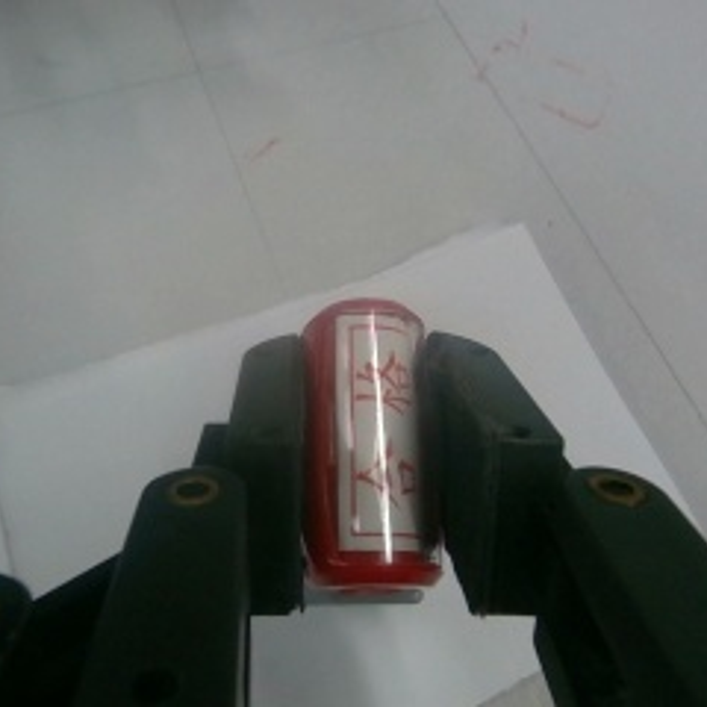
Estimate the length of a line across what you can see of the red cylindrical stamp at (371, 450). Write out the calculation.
Actual span: about 4.0 cm
Edges: (369, 301), (373, 587)
Span in the image = sqrt((373 - 369)^2 + (587 - 301)^2) = 286 px
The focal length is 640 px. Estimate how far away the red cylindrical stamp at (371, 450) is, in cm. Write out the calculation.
Depth = focal length * actual span / span in the image = 640 * 4.0 / 286 = 9.0 cm
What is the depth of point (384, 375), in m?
0.092
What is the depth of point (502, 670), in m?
0.138
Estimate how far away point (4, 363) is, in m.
0.168
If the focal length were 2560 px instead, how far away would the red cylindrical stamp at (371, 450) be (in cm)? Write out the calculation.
Depth = focal length * actual span / span in the image = 2560 * 4.0 / 286 = 35.8 cm
